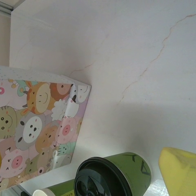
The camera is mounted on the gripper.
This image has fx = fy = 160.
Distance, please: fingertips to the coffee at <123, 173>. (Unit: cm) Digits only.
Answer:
14.0
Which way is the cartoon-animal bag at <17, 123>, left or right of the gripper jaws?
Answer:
left
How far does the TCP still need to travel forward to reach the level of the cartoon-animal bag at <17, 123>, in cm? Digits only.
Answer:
14.2
